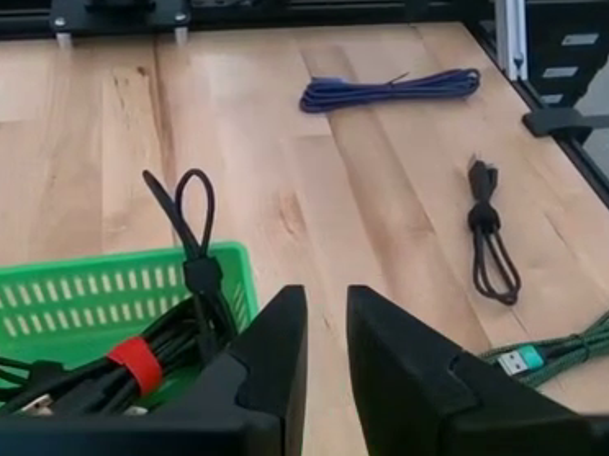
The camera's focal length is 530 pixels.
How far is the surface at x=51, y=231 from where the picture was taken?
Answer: 0.346 meters
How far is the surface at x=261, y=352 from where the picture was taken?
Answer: 0.074 meters
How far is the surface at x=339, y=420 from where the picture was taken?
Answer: 0.291 meters
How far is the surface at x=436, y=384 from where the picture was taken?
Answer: 0.067 meters
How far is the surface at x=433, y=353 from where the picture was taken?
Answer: 0.075 meters
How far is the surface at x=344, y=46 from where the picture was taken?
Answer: 0.528 meters
